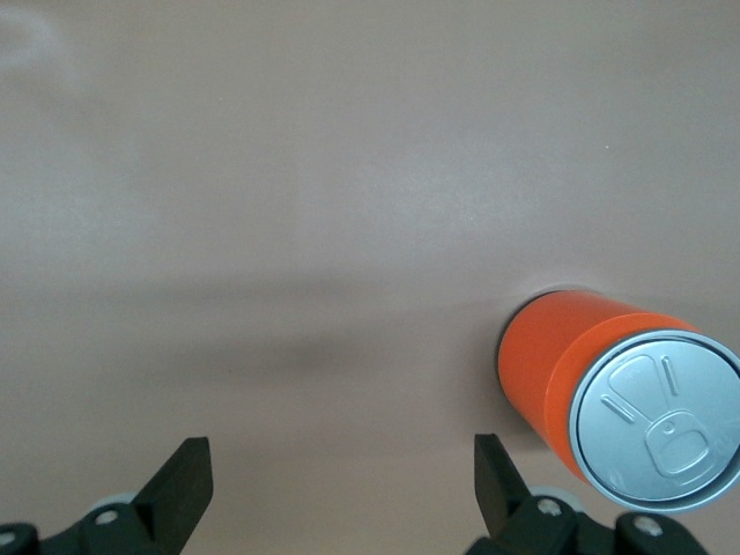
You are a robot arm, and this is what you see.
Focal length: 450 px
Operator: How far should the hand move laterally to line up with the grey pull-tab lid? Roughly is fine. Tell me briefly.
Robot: Probably 26 cm right.
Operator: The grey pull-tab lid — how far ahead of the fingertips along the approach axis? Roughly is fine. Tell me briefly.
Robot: 21 cm along the approach axis.
